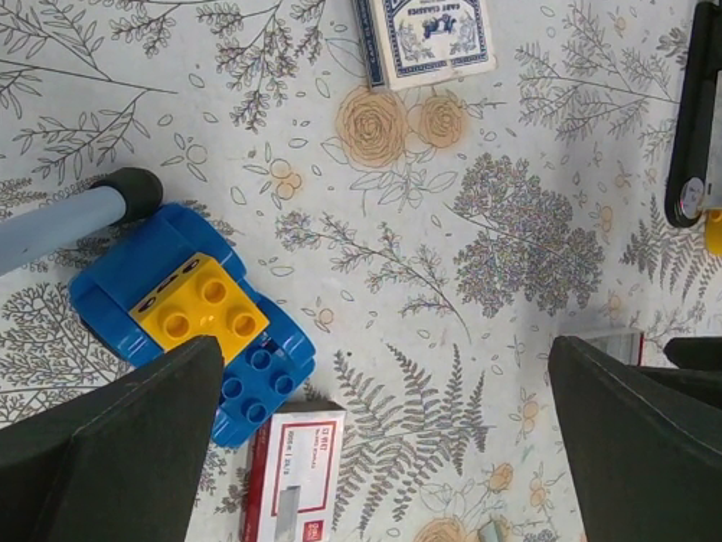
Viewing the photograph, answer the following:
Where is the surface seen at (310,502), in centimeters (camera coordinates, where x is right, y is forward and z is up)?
(-2.3, 28.7, -10.6)

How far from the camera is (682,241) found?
1.415 feet

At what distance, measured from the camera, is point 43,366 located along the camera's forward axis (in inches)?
9.46

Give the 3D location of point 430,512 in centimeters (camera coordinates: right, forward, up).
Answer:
(3.9, 34.5, -13.5)

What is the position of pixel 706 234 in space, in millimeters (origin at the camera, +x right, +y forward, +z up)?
(256, 442, 27)

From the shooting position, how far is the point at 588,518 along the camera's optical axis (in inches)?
4.72

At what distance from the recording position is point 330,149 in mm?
286

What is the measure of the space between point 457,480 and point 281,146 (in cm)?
21.1

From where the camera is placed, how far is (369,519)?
32.5 centimetres

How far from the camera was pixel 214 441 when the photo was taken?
254 millimetres

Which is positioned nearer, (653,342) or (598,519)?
(598,519)

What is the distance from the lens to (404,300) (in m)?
0.32

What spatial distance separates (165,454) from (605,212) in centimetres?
34.0

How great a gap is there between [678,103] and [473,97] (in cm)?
18.1

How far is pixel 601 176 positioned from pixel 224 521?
0.29 meters

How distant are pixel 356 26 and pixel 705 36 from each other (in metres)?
0.27

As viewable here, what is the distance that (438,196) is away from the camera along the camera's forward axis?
32.0 cm

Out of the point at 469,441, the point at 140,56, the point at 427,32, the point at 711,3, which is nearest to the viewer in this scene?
the point at 140,56

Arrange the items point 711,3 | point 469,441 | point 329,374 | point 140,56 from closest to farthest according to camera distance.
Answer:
point 140,56 → point 329,374 → point 469,441 → point 711,3

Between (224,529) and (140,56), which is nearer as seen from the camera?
(140,56)

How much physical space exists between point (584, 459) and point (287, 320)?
157 mm

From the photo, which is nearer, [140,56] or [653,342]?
[140,56]

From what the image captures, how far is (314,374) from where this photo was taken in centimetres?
29.8
